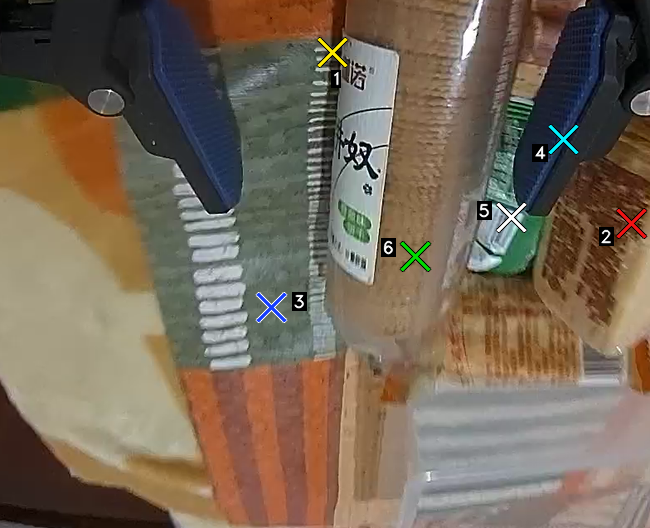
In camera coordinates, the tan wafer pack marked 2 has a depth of 11.2 cm.
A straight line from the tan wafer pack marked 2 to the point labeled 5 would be 3.8 cm long.
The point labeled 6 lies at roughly 12.3 cm from the camera.
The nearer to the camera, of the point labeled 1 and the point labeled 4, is the point labeled 4.
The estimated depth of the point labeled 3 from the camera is 18.3 cm.
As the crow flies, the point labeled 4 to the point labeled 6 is 5.0 cm.
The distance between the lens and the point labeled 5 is 14.3 cm.
